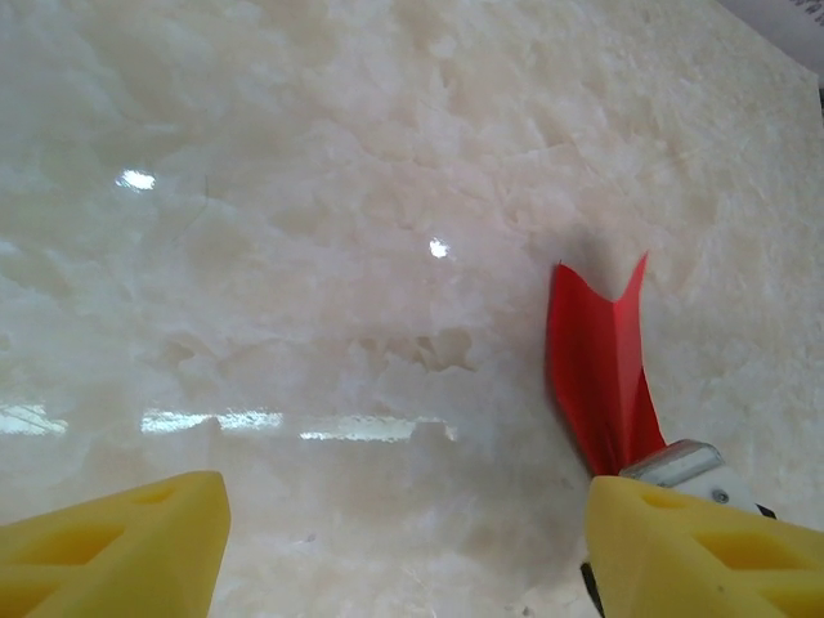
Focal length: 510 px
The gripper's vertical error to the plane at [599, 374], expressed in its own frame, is 12 centimeters down.
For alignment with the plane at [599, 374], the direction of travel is right.
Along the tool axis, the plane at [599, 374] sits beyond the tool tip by 23 centimeters.
